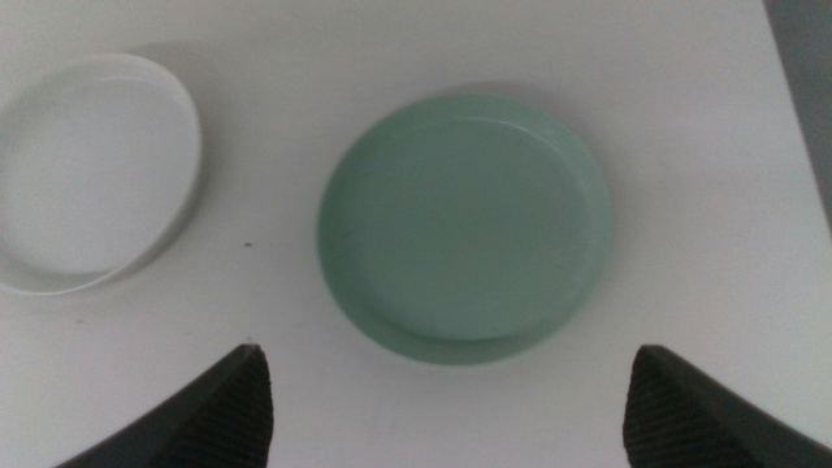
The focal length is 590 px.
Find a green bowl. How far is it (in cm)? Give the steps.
Location: (466, 220)
Opposite edges: (319, 229), (611, 229)
Span in the image = 611 − 319 = 292 px
Actual span ≈ 18.7 cm
Depth = focal length × actual span / span in the image = 590 × 18.7 / 292 = 37.8 cm
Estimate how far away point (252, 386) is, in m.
0.11
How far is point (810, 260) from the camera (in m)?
0.37
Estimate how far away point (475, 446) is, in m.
0.35
